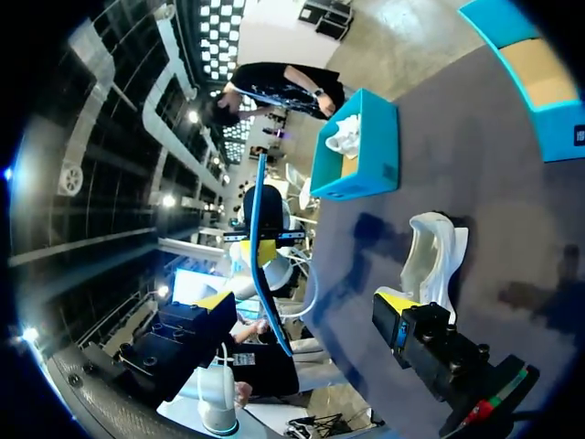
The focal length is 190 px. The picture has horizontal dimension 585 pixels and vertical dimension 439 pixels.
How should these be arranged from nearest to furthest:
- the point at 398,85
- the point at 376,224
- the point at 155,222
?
the point at 376,224
the point at 398,85
the point at 155,222

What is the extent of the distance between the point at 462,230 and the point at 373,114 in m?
0.392

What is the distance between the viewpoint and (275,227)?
320mm

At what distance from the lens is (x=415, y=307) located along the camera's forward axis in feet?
0.250

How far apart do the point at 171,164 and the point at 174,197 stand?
1.242m

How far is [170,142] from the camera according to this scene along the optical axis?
4758 mm

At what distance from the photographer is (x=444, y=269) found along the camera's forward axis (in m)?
0.251

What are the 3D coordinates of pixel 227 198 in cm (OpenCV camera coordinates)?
(-316.7, -108.1, 728.9)

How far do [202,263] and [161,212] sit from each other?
239.9 centimetres

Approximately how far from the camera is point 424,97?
0.378 m

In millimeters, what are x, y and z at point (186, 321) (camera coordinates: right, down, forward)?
(-52, 42, 65)

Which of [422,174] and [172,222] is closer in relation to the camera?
[422,174]

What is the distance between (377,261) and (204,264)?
274.72 inches

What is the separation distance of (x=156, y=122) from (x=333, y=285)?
629.0cm

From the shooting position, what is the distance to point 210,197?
7274mm

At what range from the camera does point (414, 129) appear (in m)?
0.428

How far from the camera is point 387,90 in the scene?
168.6 centimetres

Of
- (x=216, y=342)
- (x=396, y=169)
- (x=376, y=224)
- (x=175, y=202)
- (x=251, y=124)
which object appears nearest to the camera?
(x=216, y=342)

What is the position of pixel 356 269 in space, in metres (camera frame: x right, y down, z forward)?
(0.171, 0.151, 0.626)

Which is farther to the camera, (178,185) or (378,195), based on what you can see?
(178,185)

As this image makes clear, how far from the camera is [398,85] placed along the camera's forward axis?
1481 mm

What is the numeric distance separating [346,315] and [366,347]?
15.7 centimetres
